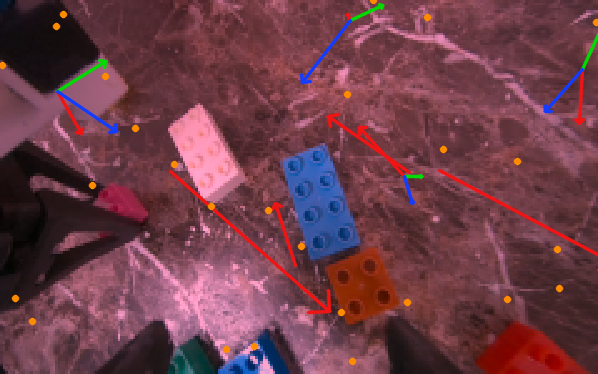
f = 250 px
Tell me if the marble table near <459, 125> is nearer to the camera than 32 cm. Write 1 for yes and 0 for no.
1
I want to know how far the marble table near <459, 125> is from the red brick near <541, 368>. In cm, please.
12.8 cm
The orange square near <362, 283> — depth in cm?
14.3 cm
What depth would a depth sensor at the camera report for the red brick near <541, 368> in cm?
12.5 cm
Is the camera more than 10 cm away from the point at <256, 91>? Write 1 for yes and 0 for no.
1
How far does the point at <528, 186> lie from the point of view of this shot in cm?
16.1 cm
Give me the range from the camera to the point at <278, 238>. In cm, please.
17.5 cm
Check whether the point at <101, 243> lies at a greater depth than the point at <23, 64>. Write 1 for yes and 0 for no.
1
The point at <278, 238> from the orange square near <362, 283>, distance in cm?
6.2 cm
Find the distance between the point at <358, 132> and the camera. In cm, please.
18.2 cm
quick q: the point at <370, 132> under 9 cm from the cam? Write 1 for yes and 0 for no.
0
